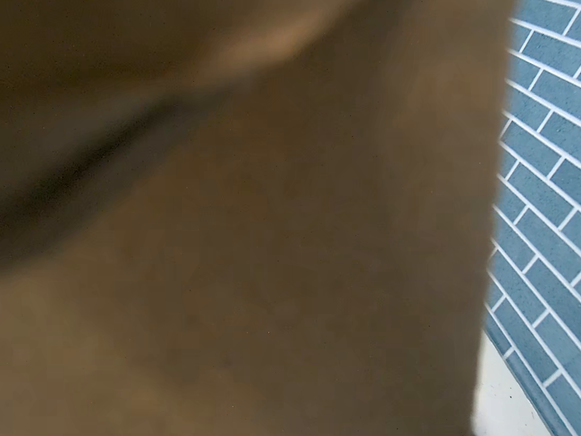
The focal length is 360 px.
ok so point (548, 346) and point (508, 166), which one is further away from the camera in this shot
point (508, 166)
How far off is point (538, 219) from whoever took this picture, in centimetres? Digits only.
50.7
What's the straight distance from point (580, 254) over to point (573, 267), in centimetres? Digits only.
2.0
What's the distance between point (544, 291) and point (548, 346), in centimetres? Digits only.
7.2
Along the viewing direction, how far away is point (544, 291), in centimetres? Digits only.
48.4
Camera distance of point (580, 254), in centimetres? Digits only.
44.2
